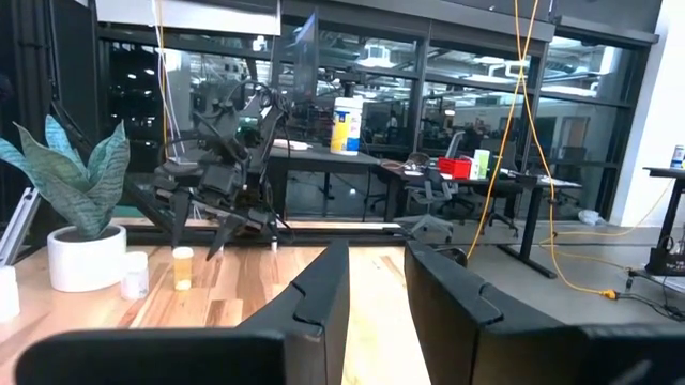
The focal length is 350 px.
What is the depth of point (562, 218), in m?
4.40
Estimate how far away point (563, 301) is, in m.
2.42
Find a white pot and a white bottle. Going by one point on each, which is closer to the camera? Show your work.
White pot: pixel (87, 268), depth: about 48.5 cm
White bottle: pixel (13, 301), depth: about 41.8 cm
Comparison: 41.8 < 48.5
Closer to the camera: white bottle
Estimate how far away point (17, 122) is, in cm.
57.9
